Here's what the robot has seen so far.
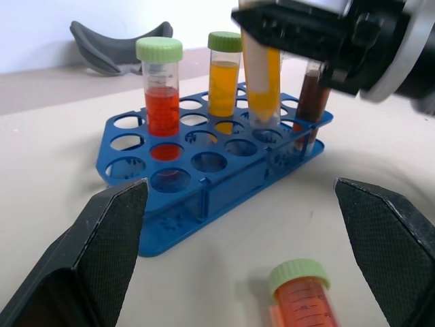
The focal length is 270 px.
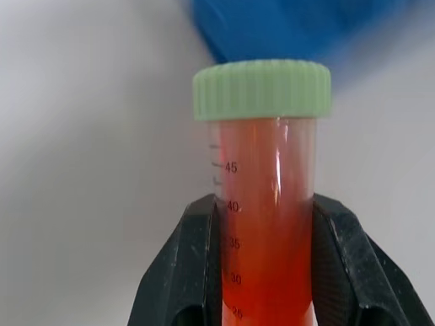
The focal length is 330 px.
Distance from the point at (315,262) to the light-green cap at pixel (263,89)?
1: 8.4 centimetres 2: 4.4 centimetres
2
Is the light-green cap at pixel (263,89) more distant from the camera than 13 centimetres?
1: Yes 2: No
2
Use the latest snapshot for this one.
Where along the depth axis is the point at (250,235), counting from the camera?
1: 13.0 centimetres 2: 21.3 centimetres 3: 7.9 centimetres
3
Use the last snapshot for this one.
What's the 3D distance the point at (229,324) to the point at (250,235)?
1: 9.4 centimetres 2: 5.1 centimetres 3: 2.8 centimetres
3
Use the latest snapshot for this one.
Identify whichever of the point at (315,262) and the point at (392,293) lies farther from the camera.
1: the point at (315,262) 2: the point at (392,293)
1
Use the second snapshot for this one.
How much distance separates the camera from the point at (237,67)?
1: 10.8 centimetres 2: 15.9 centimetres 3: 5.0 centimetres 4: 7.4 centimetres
4
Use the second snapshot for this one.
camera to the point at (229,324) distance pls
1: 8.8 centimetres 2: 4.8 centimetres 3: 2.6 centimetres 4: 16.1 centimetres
1
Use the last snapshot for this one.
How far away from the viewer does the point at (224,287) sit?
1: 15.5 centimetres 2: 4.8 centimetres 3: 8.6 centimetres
3
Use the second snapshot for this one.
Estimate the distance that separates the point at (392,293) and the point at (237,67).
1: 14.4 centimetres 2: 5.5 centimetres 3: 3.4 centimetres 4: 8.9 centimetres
2
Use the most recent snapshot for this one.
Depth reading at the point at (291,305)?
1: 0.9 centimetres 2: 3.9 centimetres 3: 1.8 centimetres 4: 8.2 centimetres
4
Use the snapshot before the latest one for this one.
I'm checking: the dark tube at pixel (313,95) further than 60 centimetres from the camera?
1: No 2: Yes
1
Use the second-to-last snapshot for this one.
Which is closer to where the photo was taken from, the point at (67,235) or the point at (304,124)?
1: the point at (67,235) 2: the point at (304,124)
1
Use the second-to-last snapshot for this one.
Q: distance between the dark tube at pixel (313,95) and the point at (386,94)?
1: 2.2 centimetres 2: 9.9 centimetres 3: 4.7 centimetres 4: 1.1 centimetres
2
